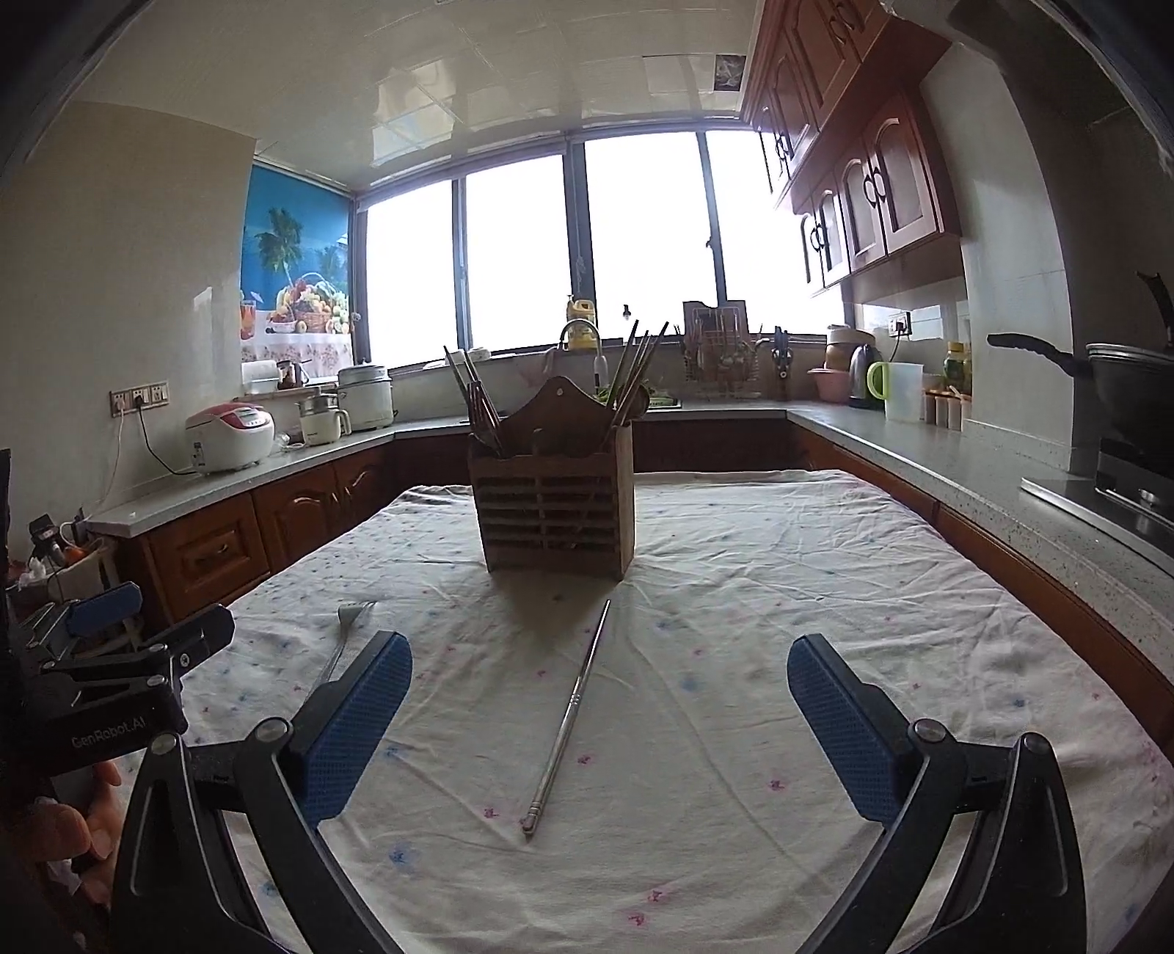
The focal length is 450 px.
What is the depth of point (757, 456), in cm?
140.0
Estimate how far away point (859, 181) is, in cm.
94.9
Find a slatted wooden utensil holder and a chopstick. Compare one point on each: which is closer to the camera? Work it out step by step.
Slatted wooden utensil holder: pixel (556, 511), depth ≈ 41.4 cm
Chopstick: pixel (588, 660), depth ≈ 29.3 cm
Comparison: 29.3 < 41.4
Answer: chopstick
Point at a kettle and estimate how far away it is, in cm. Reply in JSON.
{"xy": [858, 398], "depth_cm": 136.2}
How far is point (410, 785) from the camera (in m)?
0.185
